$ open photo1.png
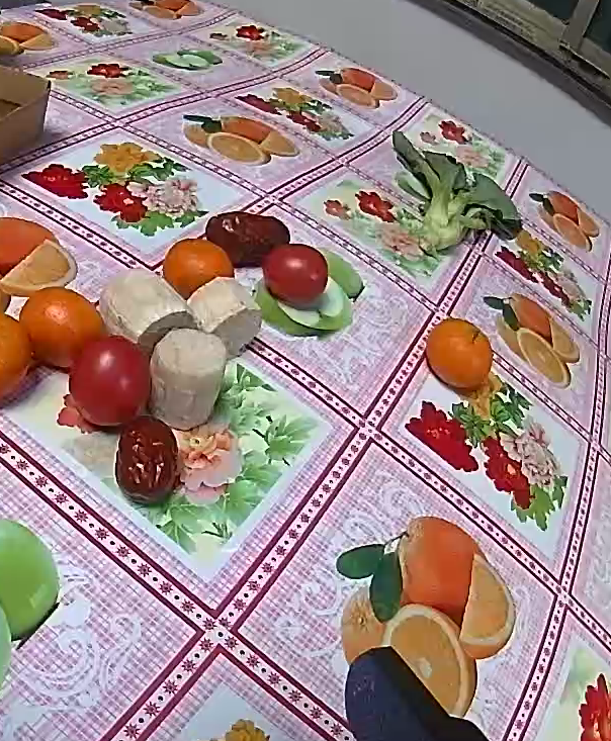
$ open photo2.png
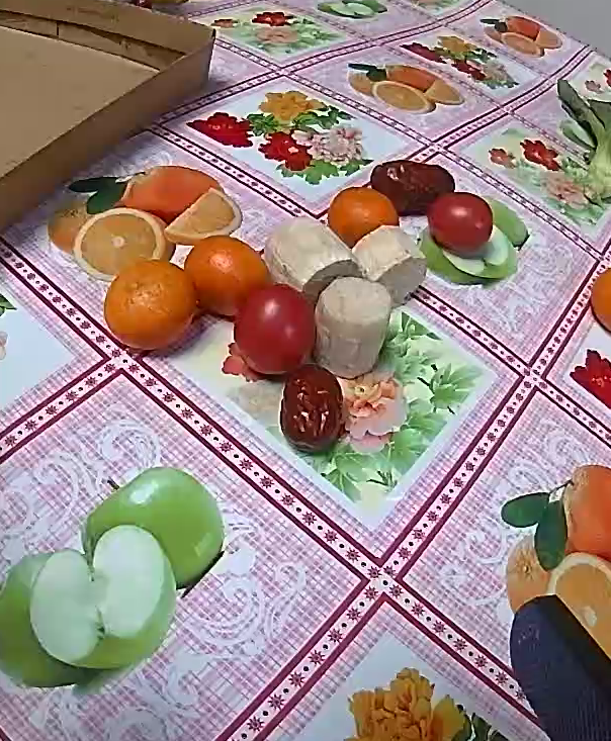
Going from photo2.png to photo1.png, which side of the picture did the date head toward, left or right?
Left.
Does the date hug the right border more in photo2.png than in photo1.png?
Yes.
